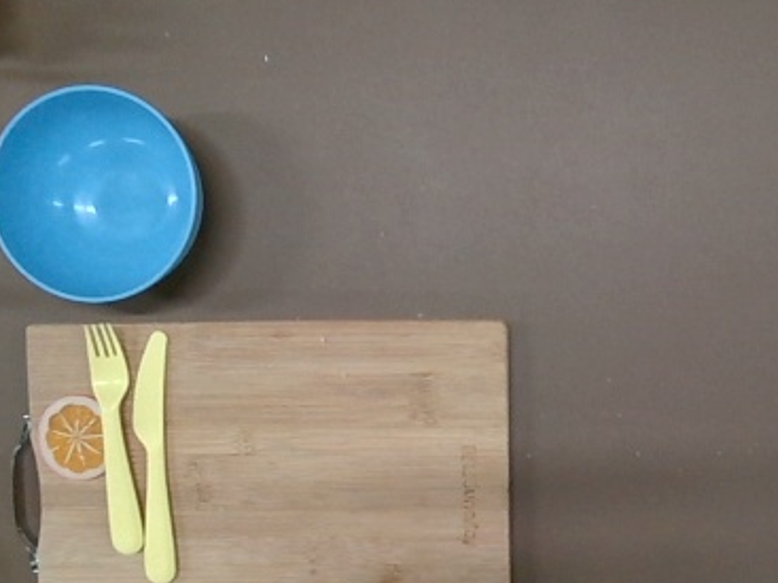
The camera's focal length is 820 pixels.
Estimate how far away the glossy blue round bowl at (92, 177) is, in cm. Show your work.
Actual size ≈ 13.6 cm
Edge pixels: (94, 85), (94, 302)
Size in pixels = 302 − 85 = 217 px
Depth = focal length × actual size / size in pixels = 820 × 13.6 / 217 = 51.4 cm
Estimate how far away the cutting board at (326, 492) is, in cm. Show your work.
Actual size ≈ 32.4 cm
Edge pixels: (41, 492), (507, 492)
Size in pixels = 507 − 41 = 466 px
Depth = focal length × actual size / size in pixels = 820 × 32.4 / 466 = 57.0 cm
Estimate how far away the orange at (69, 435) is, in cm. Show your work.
Actual size ≈ 5.6 cm
Edge pixels: (69, 397), (69, 478)
Size in pixels = 478 − 397 = 81 px
Depth = focal length × actual size / size in pixels = 820 × 5.6 / 81 = 56.7 cm
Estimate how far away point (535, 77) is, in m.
0.552
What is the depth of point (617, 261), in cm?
55.8
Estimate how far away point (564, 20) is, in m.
0.549
